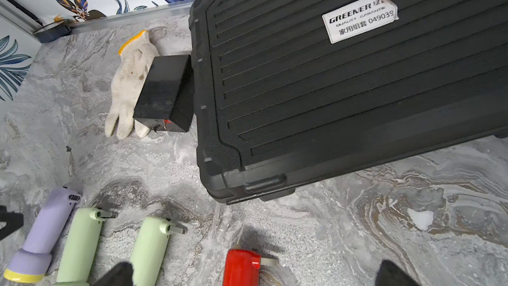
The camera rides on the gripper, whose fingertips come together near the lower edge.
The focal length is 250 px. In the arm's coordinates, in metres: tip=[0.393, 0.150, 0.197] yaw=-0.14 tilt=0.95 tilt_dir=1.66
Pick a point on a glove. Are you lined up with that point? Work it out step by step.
Glove: at (138, 52)
Where the gripper would land if lowered straight down: (314, 269)
Offset right in the image ≈ -0.276 m
Offset up in the image ≈ 0.321 m
Image right, in the arm's axes = (cos(yaw), sin(yaw)) = (cos(-0.14), sin(-0.14)) = (0.990, -0.140)
Image up, in the arm's axes = (-sin(yaw), cos(yaw)) = (0.140, 0.990)
Move = offset right × image right + offset up × image up = -0.276 × (0.990, -0.140) + 0.321 × (0.140, 0.990) = (-0.228, 0.356) m
Target = tip + move = (0.393, 0.150) + (-0.228, 0.356) = (0.165, 0.506) m
Distance to move = √((-0.228)² + 0.356²) = 0.423 m
Lined up (within 0.02 m)? 0.423 ≥ 0.02, so no
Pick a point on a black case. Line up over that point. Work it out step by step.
Black case: at (500, 50)
Where the gripper would land if lowered straight down: (314, 269)
Offset right in the image ≈ 0.170 m
Offset up in the image ≈ 0.147 m
Image right, in the arm's axes = (cos(yaw), sin(yaw)) = (cos(-0.14), sin(-0.14)) = (0.990, -0.140)
Image up, in the arm's axes = (-sin(yaw), cos(yaw)) = (0.140, 0.990)
Move = offset right × image right + offset up × image up = 0.170 × (0.990, -0.140) + 0.147 × (0.140, 0.990) = (0.189, 0.122) m
Target = tip + move = (0.393, 0.150) + (0.189, 0.122) = (0.582, 0.272) m
Distance to move = √(0.189² + 0.122²) = 0.225 m
Already lined up (within 0.02 m)? 0.225 ≥ 0.02, so no
